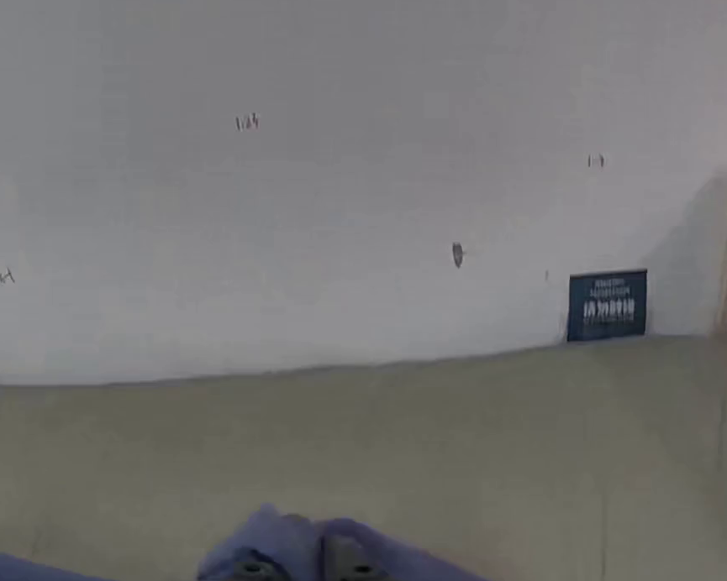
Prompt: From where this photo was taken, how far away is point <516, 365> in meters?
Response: 0.827 meters

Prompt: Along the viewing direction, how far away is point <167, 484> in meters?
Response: 0.617 meters

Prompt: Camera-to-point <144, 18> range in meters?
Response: 0.696 meters

